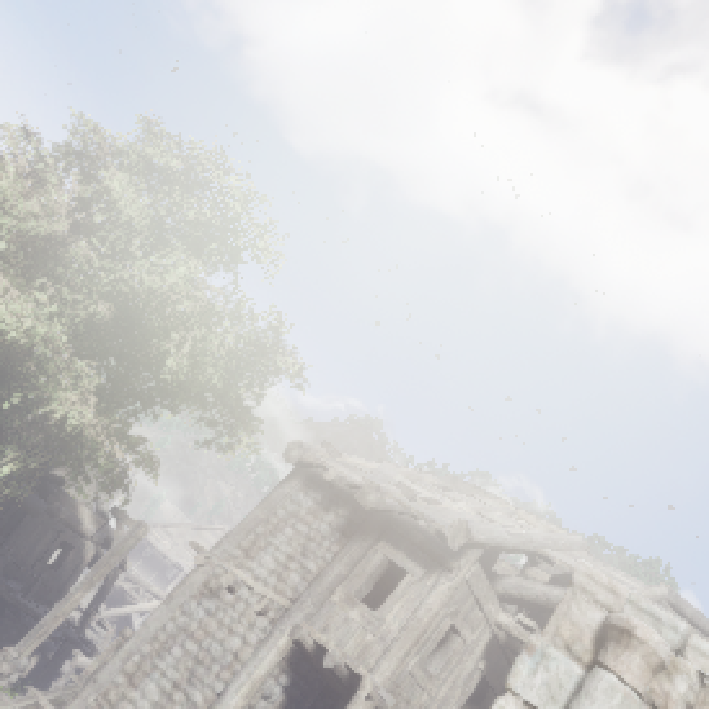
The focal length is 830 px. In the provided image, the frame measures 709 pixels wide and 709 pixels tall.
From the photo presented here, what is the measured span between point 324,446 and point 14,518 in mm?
20635

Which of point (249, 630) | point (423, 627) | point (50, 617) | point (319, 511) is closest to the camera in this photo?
point (423, 627)

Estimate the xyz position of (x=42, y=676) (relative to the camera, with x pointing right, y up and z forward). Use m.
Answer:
(-9.61, -10.10, 32.95)

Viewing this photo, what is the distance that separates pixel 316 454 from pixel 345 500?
1380 millimetres

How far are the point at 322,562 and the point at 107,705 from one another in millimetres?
4541

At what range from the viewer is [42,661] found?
4680 cm

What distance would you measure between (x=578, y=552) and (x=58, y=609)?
41.0 ft

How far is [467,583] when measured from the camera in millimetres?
18426

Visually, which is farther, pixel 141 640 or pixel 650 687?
pixel 141 640

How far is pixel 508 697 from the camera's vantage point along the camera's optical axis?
932 cm

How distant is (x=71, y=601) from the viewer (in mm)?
23012

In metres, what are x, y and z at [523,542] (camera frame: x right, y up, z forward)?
(4.02, -4.07, 19.36)

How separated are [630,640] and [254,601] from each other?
11536 mm

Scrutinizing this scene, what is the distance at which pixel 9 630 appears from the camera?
34092mm

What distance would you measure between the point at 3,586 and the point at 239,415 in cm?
1094

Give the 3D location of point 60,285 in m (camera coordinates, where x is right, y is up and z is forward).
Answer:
(-6.46, 1.82, 20.99)

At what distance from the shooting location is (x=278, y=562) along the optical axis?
19744 millimetres

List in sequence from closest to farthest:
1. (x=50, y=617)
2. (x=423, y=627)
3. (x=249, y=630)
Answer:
(x=423, y=627)
(x=249, y=630)
(x=50, y=617)

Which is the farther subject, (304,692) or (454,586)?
(304,692)

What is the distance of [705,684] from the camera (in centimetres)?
874

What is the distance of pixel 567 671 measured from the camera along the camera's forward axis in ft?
30.3

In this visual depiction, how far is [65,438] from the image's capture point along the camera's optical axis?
21.5 m

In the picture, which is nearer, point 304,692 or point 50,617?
point 304,692
